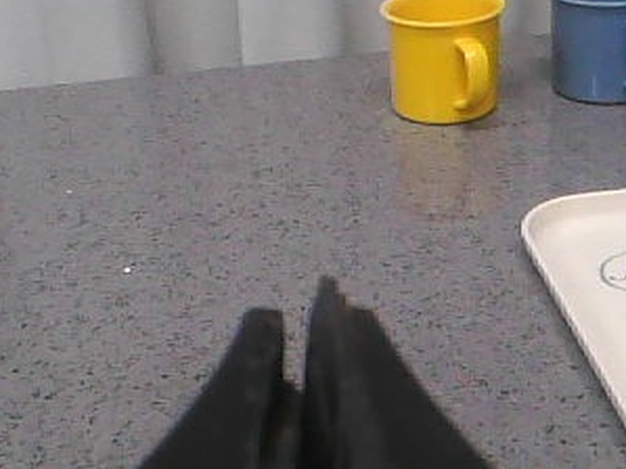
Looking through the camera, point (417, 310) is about 45.4 centimeters away.
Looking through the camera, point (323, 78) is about 72.3 centimeters away.
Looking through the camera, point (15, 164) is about 63.1 centimeters away.
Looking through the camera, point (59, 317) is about 47.2 centimeters away.
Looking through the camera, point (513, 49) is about 74.4 centimeters away.
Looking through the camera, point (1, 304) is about 48.7 centimeters away.
